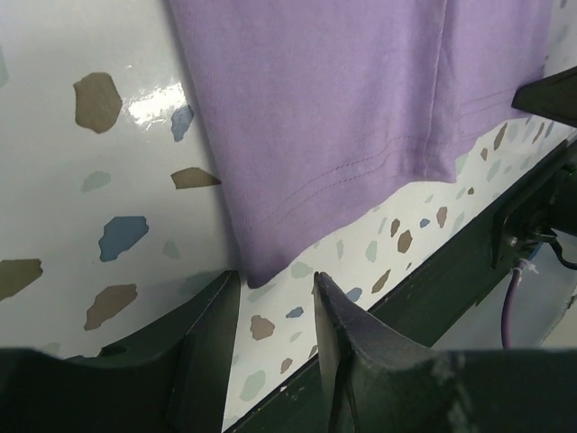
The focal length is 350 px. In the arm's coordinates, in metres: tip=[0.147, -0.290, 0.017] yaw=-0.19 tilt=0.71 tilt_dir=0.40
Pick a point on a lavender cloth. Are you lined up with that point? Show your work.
Lavender cloth: pixel (335, 103)
Going straight down, the gripper lands at: (262, 266)
Offset right in the picture ≈ 0.039 m
Offset up in the picture ≈ 0.066 m
Picture right, in the arm's axes = (cos(yaw), sin(yaw)) = (cos(-0.19), sin(-0.19)) = (0.982, -0.189)
Picture up, in the arm's axes = (-sin(yaw), cos(yaw)) = (0.189, 0.982)
Move = offset right × picture right + offset up × picture up = 0.039 × (0.982, -0.189) + 0.066 × (0.189, 0.982) = (0.051, 0.057) m
Goal = tip + move = (0.147, -0.290) + (0.051, 0.057) = (0.198, -0.233) m
Distance to move = √(0.051² + 0.057²) = 0.076 m
Lined up (within 0.02 m)? 0.076 ≥ 0.02, so no
